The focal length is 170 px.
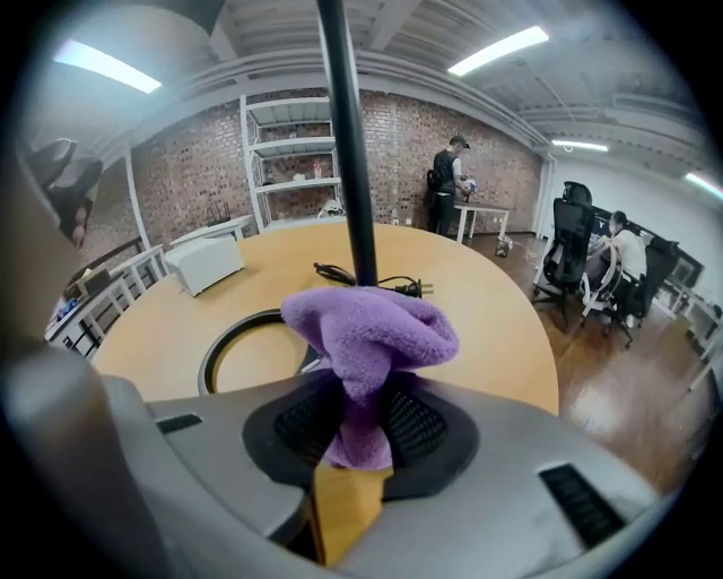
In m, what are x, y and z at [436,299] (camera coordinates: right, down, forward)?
(0.103, 0.021, 0.229)

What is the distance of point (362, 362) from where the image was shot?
0.273 feet

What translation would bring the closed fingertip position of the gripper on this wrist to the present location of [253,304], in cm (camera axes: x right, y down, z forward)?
(-16.9, -2.1, 13.5)

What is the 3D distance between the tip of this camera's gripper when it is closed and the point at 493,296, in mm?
234

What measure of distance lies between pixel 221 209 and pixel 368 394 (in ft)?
9.11

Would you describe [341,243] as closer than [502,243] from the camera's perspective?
Yes

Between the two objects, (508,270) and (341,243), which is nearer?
(341,243)

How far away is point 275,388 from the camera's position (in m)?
0.07

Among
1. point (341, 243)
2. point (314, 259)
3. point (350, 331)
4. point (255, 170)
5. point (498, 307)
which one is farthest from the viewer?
point (255, 170)

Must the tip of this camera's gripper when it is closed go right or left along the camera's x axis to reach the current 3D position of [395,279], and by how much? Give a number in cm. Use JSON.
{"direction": "right", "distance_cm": 6.2}

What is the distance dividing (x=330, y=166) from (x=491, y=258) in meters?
2.59

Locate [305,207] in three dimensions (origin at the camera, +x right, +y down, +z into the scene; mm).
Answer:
(-781, -1034, 2094)

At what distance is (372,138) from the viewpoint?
1855 millimetres

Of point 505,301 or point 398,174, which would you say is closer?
point 505,301

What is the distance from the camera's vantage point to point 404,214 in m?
2.49

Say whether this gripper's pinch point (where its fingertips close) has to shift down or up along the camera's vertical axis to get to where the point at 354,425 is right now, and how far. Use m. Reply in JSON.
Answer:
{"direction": "down", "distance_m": 0.034}

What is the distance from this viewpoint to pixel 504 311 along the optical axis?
189mm

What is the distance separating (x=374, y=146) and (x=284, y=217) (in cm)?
156.4

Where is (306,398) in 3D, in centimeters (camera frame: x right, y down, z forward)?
(-2.6, 5.3, 6.7)

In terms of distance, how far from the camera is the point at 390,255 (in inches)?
15.53

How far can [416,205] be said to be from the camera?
2459mm

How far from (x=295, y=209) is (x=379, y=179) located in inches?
48.46

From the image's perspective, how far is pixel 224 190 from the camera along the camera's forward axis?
1681 millimetres

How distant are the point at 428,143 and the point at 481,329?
2970 mm

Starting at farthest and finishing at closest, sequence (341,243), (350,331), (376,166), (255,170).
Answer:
(376,166) > (255,170) > (341,243) > (350,331)

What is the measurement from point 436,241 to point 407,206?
2268 millimetres

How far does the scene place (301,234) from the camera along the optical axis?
0.63 meters
